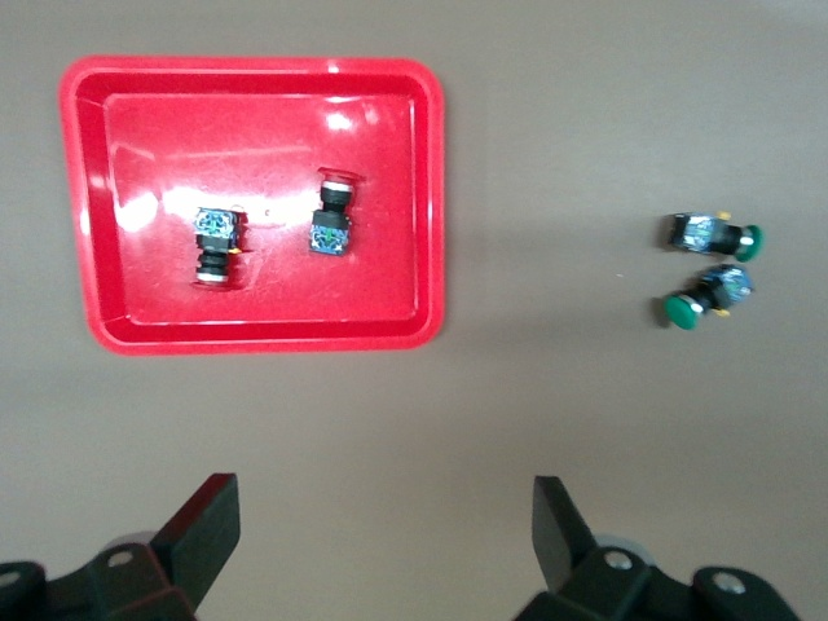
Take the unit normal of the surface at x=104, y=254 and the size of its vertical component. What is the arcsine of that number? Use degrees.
24
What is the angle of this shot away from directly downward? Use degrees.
10
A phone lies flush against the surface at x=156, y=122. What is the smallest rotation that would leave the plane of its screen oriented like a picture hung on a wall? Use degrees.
89
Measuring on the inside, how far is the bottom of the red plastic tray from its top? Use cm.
2.7
